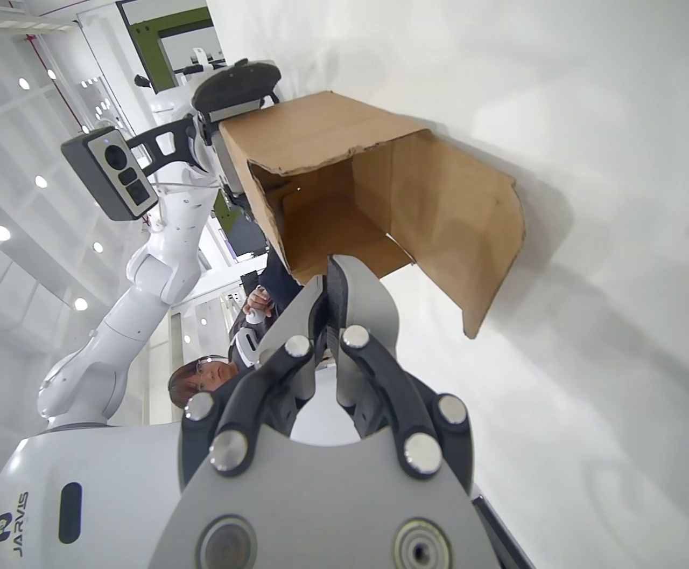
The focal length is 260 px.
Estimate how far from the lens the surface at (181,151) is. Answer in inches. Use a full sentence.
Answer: In camera coordinates, the surface at (181,151) has a depth of 9.9 in.
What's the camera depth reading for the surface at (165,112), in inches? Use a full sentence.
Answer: In camera coordinates, the surface at (165,112) has a depth of 10.4 in.
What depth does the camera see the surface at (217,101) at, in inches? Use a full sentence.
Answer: The distance from the camera to the surface at (217,101) is 6.0 in.
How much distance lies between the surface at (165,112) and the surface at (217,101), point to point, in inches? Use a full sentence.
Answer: Going straight from the surface at (165,112) to the surface at (217,101) covers 6.8 in.
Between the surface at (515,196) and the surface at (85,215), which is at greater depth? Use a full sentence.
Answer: Between the surface at (85,215) and the surface at (515,196), the one that lies farther from the camera is the surface at (85,215).
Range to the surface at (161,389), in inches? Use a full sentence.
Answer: Along the camera's viewing axis, the surface at (161,389) is 161.8 in out.
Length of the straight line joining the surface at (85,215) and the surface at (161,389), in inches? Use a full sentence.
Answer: The Euclidean distance from the surface at (85,215) to the surface at (161,389) measures 136.5 in.
